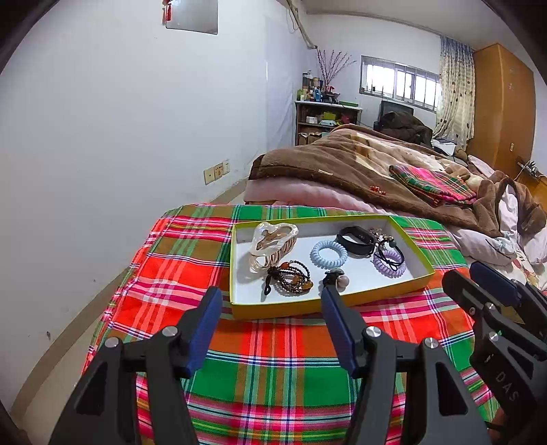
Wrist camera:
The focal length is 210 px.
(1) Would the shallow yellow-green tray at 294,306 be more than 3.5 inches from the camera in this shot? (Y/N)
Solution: Y.
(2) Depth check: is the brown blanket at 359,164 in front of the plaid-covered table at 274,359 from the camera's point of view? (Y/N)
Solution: N.
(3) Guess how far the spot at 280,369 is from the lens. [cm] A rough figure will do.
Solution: 18 centimeters.
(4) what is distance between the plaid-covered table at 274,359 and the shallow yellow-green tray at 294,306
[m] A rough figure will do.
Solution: 0.06 meters.
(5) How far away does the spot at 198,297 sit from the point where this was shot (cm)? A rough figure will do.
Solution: 24 centimeters.
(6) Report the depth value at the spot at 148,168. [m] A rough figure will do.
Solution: 0.83 meters.
